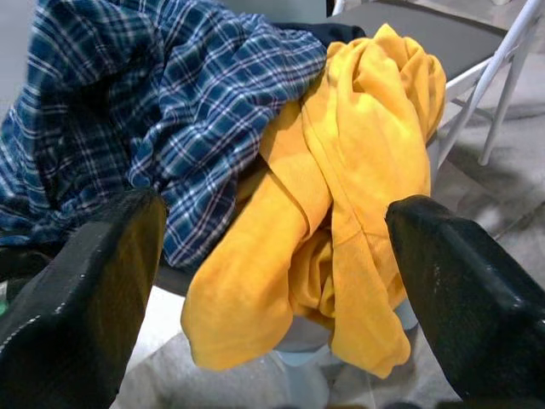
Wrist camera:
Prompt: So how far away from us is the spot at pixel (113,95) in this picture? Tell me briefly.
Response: The depth is 0.242 m.

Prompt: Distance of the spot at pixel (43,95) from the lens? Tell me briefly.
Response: Roughly 0.206 m.

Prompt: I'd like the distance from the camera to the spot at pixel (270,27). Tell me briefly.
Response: Maybe 0.250 m.

